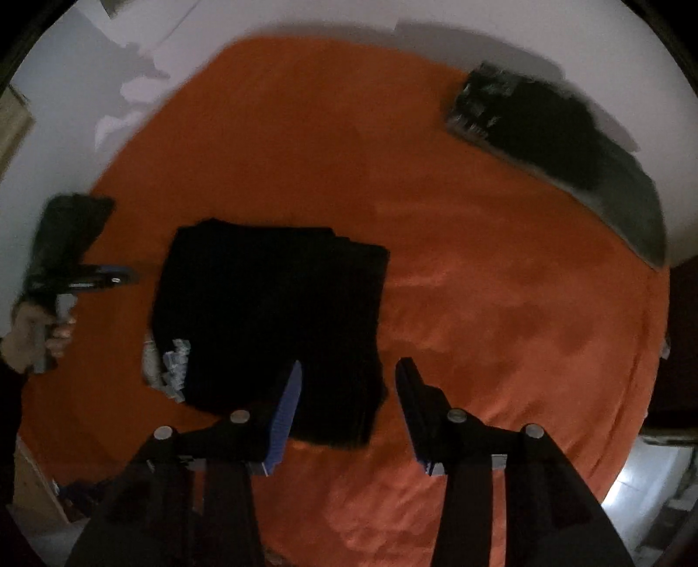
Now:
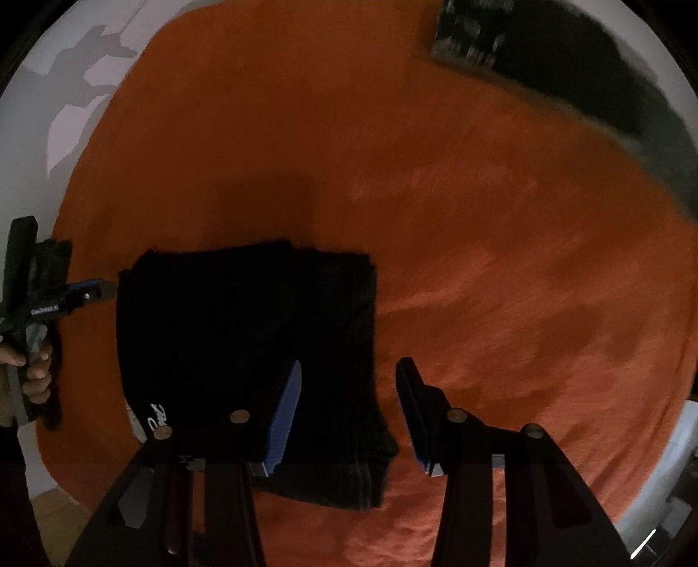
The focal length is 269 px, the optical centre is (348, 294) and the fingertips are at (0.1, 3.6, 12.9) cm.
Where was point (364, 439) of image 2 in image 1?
[359, 386]
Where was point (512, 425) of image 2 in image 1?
[477, 391]
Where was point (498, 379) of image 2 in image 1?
[466, 349]
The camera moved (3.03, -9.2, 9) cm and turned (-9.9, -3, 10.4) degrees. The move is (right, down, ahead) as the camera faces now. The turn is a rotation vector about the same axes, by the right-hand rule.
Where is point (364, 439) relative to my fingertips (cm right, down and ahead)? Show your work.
Same point in image 1: (359, 386)
Lens distortion: too large to triangulate
Estimated depth ≈ 21.7 cm
Right of the camera ≈ 1.4 cm
Down from the camera ≈ 13.0 cm
From the fingertips = (right, down, depth) - fingertips = (1.4, 13.0, 21.7) - (0.1, 3.6, 12.9) = (1.3, 9.4, 8.8) cm
Between the fingers? no
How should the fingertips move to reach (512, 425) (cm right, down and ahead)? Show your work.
Same point in image 1: (477, 391)
Lens distortion: too large to triangulate
Estimated depth ≈ 20.0 cm
Right of the camera ≈ 15.8 cm
Down from the camera ≈ 12.6 cm
From the fingertips = (right, down, depth) - fingertips = (15.8, 12.6, 20.0) - (0.1, 3.6, 12.9) = (15.7, 9.0, 7.1) cm
Between the fingers? no
